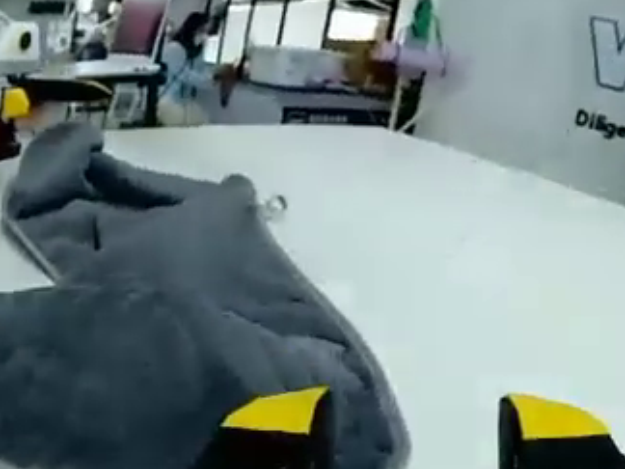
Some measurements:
Has the point at (552, 392) got more than 0.089 metres of space between it and the camera? Return a boolean.
True
farther from camera: the point at (386, 132) or the point at (521, 26)?
The point at (521, 26)
how far behind the point at (585, 228), depth-wise, is the point at (286, 12) in meters?
4.570 metres
distance from the point at (286, 12) to the point at (224, 248) in meters?
5.698 metres
Please compute the straight-line distance between the point at (585, 228) and the point at (552, 392). Give it in meters.
0.437 metres
How far does the camera sit from the point at (602, 398) in meters?
0.196 metres
Give the 3D distance separating the point at (521, 26) and the point at (386, 132). Give it in meters.
1.841 metres
I'd like the distance from the camera to the point at (224, 248). Give it in meters.
0.306 metres
